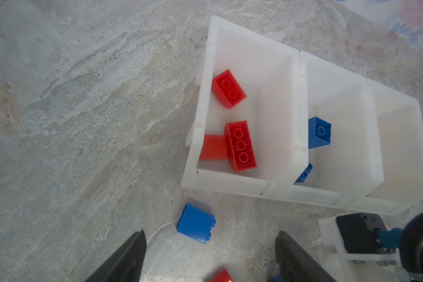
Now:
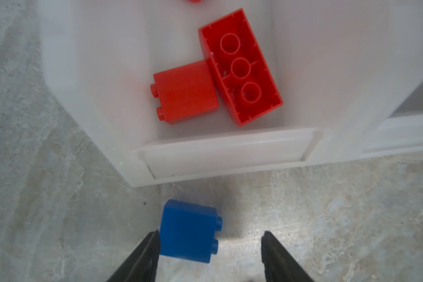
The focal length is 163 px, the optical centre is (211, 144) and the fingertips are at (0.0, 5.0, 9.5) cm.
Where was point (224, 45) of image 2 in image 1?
[235, 133]
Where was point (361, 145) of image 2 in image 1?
[284, 194]
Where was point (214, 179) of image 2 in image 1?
[216, 196]
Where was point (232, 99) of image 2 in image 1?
[235, 158]
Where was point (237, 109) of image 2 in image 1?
[236, 163]
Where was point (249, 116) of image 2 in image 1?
[241, 168]
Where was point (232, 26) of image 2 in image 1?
[240, 126]
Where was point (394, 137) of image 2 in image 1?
[297, 194]
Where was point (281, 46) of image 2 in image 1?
[259, 140]
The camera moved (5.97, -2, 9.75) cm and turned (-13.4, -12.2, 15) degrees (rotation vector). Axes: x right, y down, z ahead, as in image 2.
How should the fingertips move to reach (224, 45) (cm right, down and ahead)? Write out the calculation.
Match in image 1: (235, 133)
Lens distortion: small
With the camera's turn undone = (235, 133) rotated by (13.4, 12.2, -15) degrees = (265, 80)
Parallax in x = 265 - 224 = 41 px
Pixels from centre = 265 - 211 = 54 px
Depth = (focal length * move right - pixels from centre * move ahead) / parallax = (163 * 5.97 - 54 * 9.75) / 41 = (973.11 - 526.5) / 41 = 446.61 / 41 = 10.9 cm
Right of the camera: about 0.9 cm
Down from the camera: about -6.3 cm
Offset = (right, down, depth) - fingertips = (0.9, -6.3, 10.9) - (0.0, 5.0, 9.5) = (0.9, -11.3, 1.4) cm
Would the fingertips close on that exact spot? no
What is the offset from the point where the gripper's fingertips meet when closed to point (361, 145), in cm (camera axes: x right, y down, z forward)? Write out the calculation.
Match in image 1: (284, 194)
Lens distortion: small
With the camera's turn undone = (284, 194) rotated by (13.4, 12.2, -15) degrees = (334, 131)
Parallax in x = 334 - 361 = -27 px
Pixels from centre = 334 - 211 = 123 px
Depth = (focal length * move right - pixels from centre * move ahead) / parallax = (163 * 5.97 - 123 * 9.75) / (-27) = (973.11 - 1199.25) / (-27) = -226.14 / (-27) = 8.4 cm
Right of the camera = (x - centre x) * depth / focal length = (361 - 211) * 8.4 / 163 = 7.7 cm
Down from the camera = (y - centre y) * depth / focal length = (145 - 144) * 8.4 / 163 = 0.1 cm
Offset = (right, down, depth) - fingertips = (7.7, 0.1, 8.4) - (0.0, 5.0, 9.5) = (7.7, -4.9, -1.1) cm
Would the fingertips close on that exact spot? no
